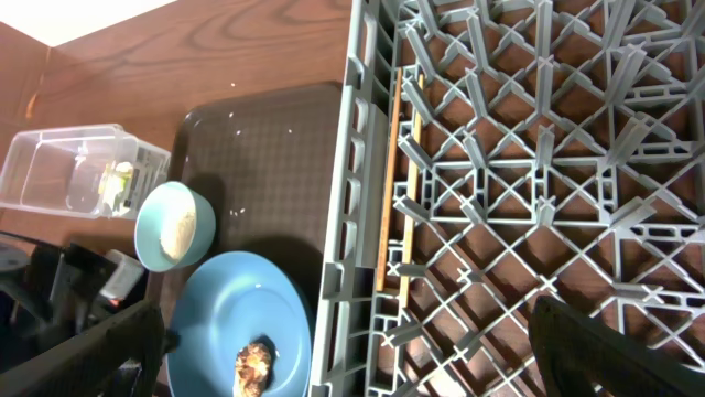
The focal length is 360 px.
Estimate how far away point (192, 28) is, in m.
0.627
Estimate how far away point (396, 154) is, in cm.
37.8
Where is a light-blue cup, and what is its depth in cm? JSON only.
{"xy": [172, 193], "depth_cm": 48.8}
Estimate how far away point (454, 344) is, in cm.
32.5
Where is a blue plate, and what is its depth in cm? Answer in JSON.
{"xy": [238, 309], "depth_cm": 44.1}
